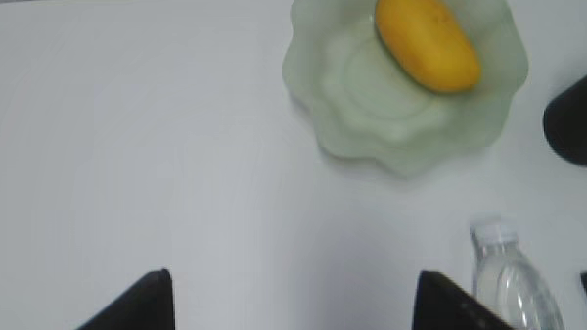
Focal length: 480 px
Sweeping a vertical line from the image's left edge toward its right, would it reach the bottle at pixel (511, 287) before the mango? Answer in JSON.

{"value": "no"}

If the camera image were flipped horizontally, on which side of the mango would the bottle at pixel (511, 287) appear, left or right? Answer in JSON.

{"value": "left"}

